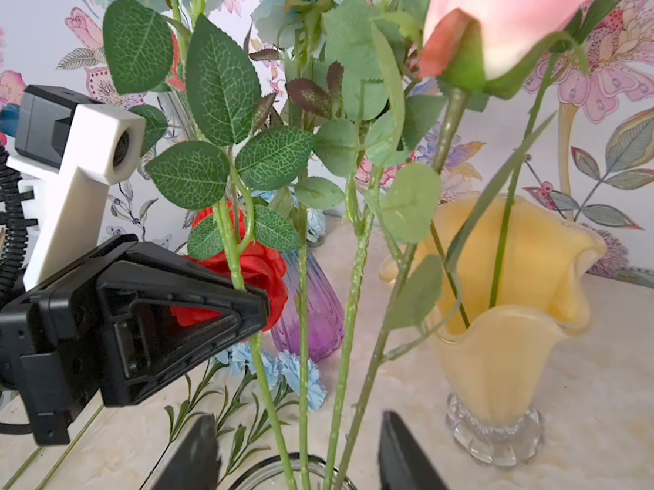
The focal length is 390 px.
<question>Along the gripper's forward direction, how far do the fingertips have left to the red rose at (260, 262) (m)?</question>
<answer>~0.133m</answer>
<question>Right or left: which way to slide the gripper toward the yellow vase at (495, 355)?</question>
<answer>Right</answer>
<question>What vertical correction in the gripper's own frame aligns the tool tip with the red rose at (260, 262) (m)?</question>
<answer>Down 0.037m</answer>
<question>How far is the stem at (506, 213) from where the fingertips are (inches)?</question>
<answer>~11.7in</answer>
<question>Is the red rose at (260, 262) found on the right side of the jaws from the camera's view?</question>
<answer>No</answer>
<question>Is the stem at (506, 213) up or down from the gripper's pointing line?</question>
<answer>Down</answer>
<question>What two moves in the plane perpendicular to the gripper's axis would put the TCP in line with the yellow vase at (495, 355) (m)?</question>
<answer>Right 0.138m, down 0.117m</answer>
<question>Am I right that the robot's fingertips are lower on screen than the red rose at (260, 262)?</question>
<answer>Yes</answer>
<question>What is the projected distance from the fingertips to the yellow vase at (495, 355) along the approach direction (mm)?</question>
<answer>~146mm</answer>
